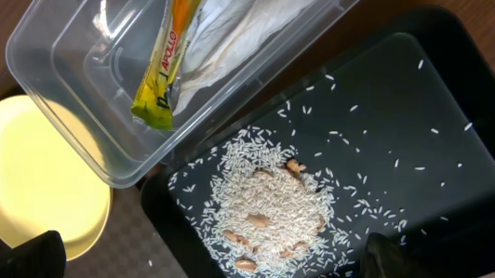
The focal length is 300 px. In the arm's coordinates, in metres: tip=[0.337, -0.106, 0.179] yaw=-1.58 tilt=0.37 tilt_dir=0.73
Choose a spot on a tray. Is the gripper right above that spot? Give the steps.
Tray: at (413, 99)
Where the gripper would land: (262, 155)
Gap right in the picture ≈ 0.116 m
Gap up in the picture ≈ 0.051 m
Picture right, in the arm's axes = (cos(yaw), sin(yaw)) = (cos(-1.58), sin(-1.58)) = (-0.009, -1.000)
Picture up, in the arm's axes = (-sin(yaw), cos(yaw)) = (1.000, -0.009)
Move = gap right * picture right + gap up * picture up = 0.116 * (-0.009, -1.000) + 0.051 * (1.000, -0.009) = (0.050, -0.116) m
Target = tip + move = (0.337, -0.106) + (0.050, -0.116) = (0.387, -0.222) m
Distance to move = sqrt(0.050^2 + (-0.116)^2) = 0.126 m
Lined up (within 0.02 m)? 0.126 >= 0.02, so no
